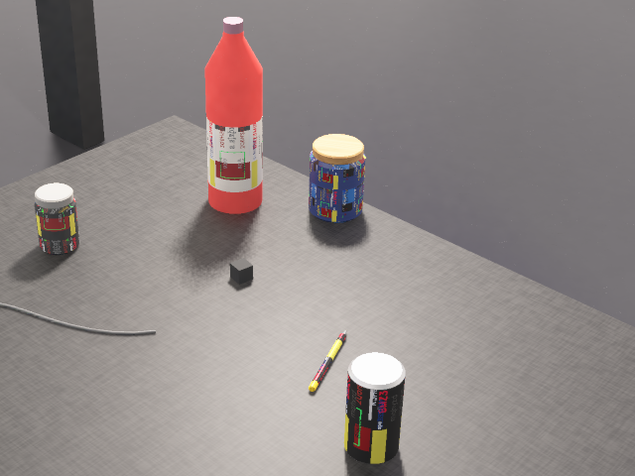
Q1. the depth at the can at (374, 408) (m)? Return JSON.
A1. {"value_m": 1.26}

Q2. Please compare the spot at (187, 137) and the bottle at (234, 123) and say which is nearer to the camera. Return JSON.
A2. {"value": "bottle at (234, 123)"}

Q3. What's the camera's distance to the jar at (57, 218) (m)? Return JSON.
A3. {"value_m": 1.64}

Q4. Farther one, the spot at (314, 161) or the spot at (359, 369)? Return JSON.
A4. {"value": "spot at (314, 161)"}

